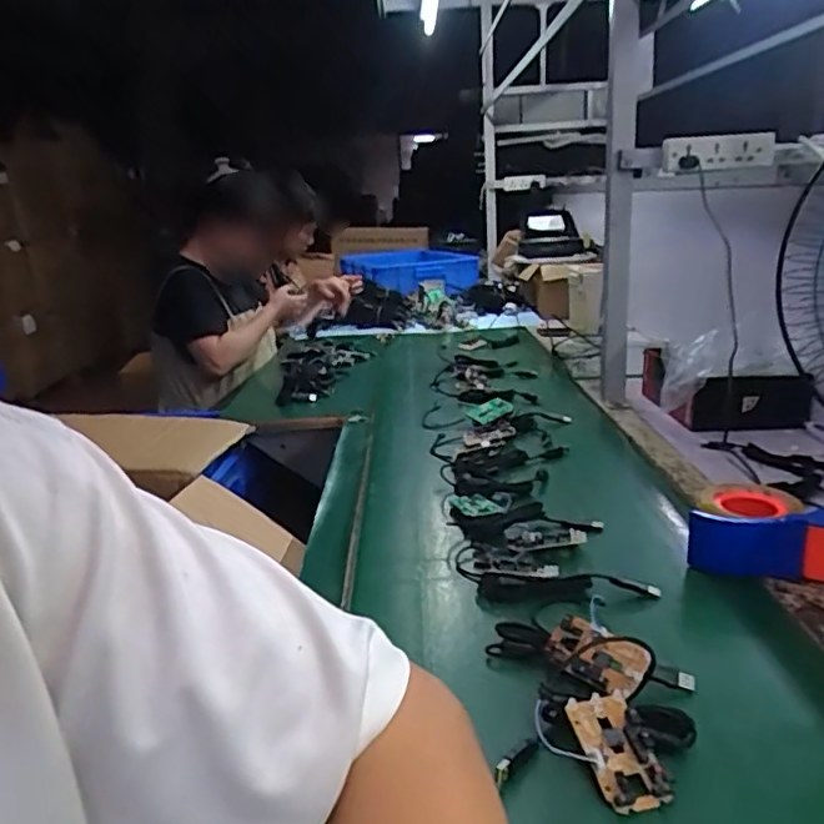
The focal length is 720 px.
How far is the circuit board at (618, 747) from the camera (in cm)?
48.3
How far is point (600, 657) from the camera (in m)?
0.559
